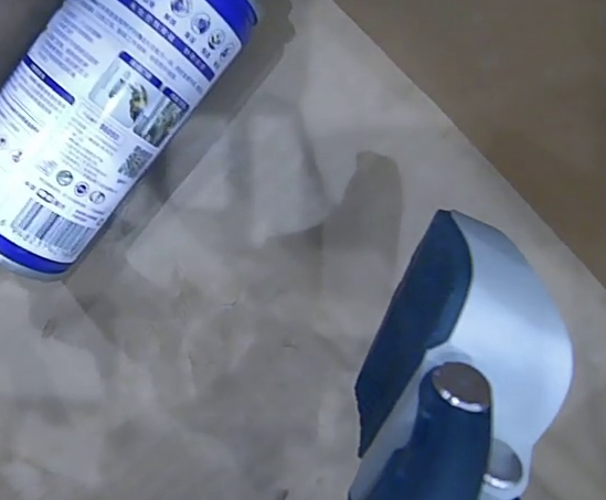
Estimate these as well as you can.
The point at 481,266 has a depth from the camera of 9.2 cm.
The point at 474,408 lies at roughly 7.7 cm from the camera.
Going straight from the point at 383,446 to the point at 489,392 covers 1.6 cm.
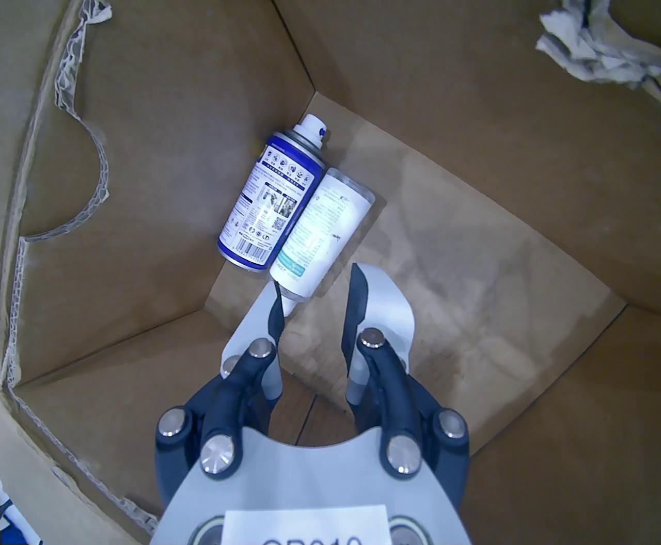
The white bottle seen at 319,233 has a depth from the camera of 19.1 cm.
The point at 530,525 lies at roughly 14.9 cm from the camera.
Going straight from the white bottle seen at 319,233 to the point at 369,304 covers 10.3 cm.
